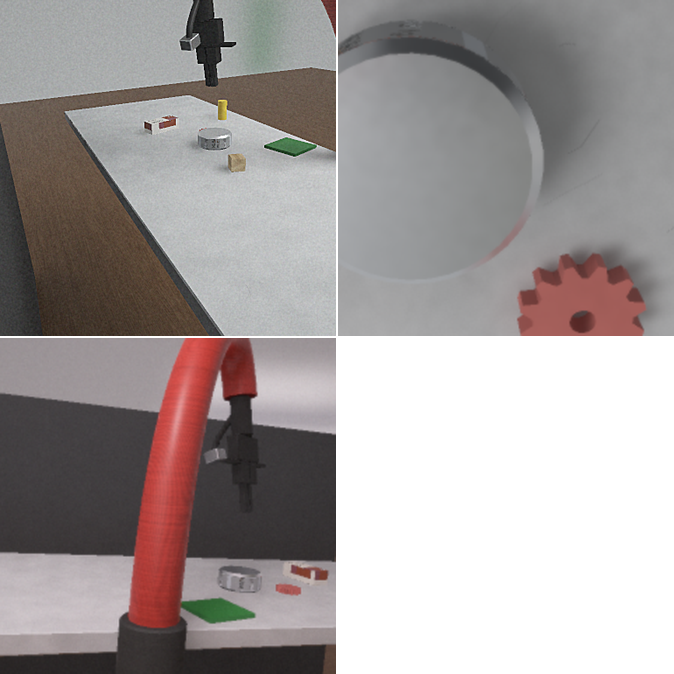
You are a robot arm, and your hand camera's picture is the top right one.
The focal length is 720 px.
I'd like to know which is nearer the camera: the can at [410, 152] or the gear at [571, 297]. the can
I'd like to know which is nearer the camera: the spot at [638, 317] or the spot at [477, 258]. the spot at [477, 258]
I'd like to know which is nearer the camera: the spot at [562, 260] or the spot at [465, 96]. the spot at [465, 96]
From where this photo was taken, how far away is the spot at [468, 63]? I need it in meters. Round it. ~0.21 m
